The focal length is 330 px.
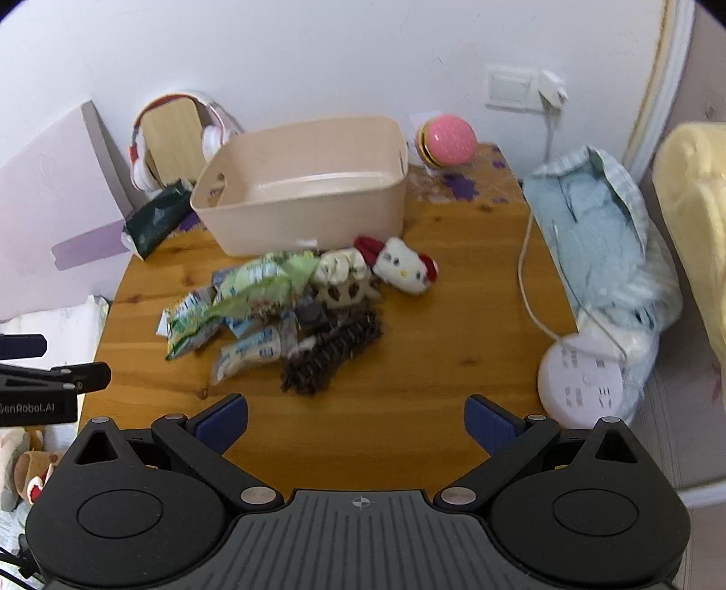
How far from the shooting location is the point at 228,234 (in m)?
0.433

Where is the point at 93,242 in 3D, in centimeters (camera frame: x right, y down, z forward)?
(-69.3, -20.6, 65.6)

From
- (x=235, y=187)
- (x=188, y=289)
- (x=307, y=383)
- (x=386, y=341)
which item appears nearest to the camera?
(x=307, y=383)

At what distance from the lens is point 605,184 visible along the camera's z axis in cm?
49.1

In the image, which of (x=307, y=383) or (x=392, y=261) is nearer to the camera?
(x=307, y=383)

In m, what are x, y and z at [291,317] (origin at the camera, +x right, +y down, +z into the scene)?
(-0.082, -0.006, 0.395)

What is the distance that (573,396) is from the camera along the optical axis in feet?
1.006

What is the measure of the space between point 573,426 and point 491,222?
0.326m

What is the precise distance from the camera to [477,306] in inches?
16.26

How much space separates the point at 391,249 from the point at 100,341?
49.6 cm

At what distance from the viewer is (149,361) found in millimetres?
420

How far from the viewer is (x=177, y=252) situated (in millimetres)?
524

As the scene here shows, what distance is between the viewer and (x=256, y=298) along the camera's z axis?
369 mm

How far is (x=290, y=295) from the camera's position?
0.378 m

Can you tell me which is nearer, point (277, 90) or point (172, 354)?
point (172, 354)

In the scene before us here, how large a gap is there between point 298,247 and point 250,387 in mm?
202

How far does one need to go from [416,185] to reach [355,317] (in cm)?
29.3
